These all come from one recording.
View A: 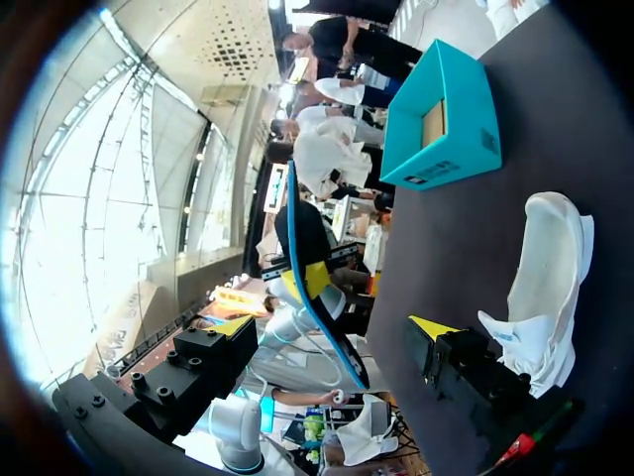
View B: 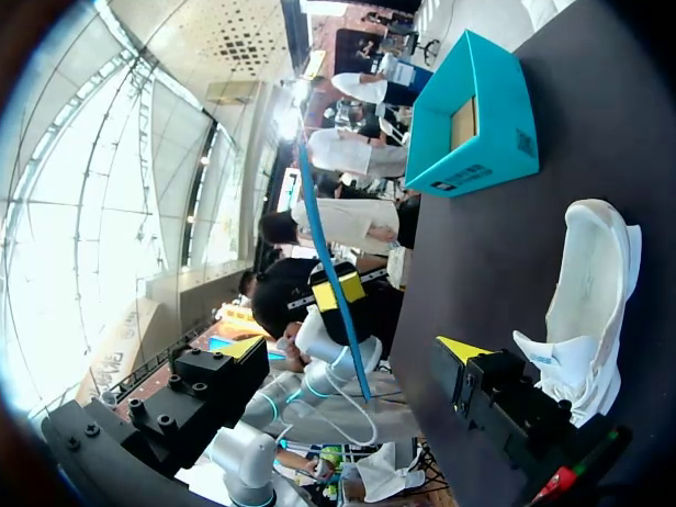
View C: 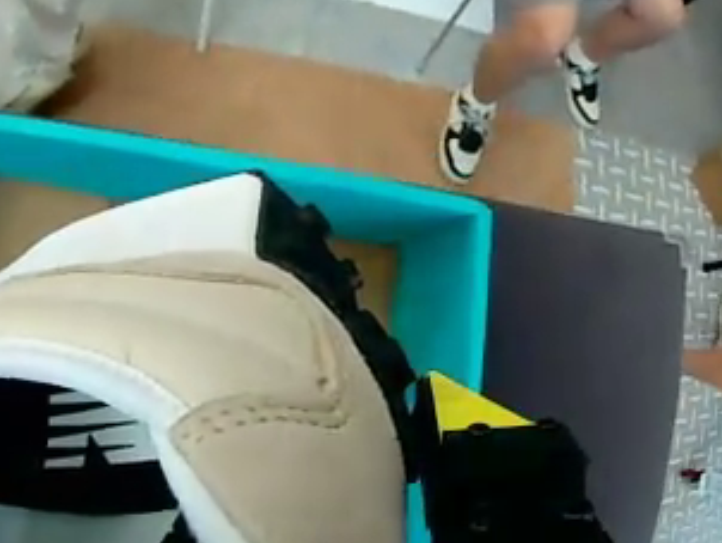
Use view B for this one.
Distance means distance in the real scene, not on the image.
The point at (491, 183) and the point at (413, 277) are 0.49 metres apart.
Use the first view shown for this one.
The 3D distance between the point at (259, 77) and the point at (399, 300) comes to 7.06 metres.
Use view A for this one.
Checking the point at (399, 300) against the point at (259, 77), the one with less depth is the point at (399, 300).
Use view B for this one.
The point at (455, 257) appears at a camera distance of 0.53 metres.
